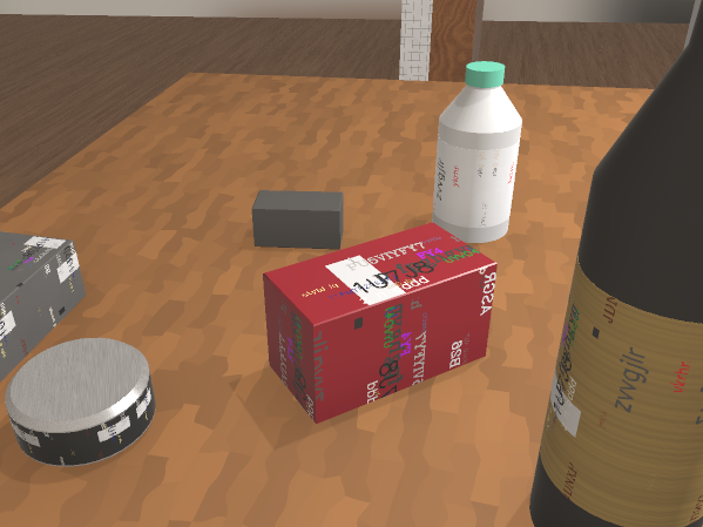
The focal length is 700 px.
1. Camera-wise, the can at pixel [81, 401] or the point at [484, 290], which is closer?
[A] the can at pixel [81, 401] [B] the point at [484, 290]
A
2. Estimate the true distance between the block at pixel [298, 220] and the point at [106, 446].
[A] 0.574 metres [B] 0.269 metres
B
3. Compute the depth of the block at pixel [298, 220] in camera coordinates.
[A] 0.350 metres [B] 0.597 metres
B
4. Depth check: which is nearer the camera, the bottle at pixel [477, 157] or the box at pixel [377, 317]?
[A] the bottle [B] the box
B
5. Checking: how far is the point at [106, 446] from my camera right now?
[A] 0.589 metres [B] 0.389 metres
B
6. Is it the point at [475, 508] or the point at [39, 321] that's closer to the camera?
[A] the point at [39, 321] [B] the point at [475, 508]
B
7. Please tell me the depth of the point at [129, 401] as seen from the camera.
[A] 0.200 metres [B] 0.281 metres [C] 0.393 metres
C
